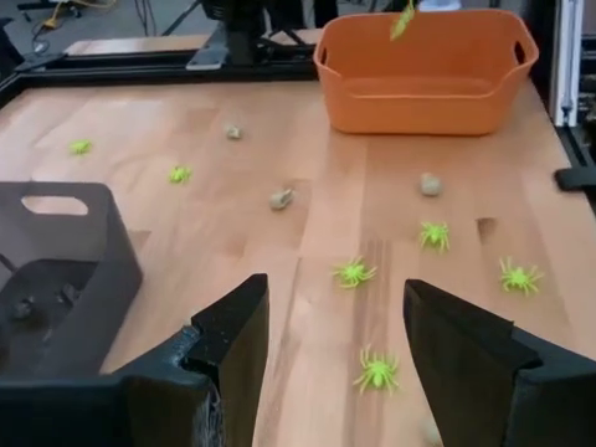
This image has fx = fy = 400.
How far from pixel (243, 77) is pixel (343, 40) in cm?

15.2 centimetres

Camera-to-pixel (236, 152) range in cm?

44.2 centimetres

Which object, pixel (343, 40) or pixel (80, 71), has more distance to the camera?

Pixel (80, 71)

Can you see whether pixel (394, 150) or pixel (243, 77) is farther from the camera?

Pixel (243, 77)

Work out how far pixel (55, 126) is from the camera's viewpoint. Measure in cm.

53.0 centimetres

How far is pixel (55, 126) away from pixel (394, 150) in cm?

44.2 centimetres

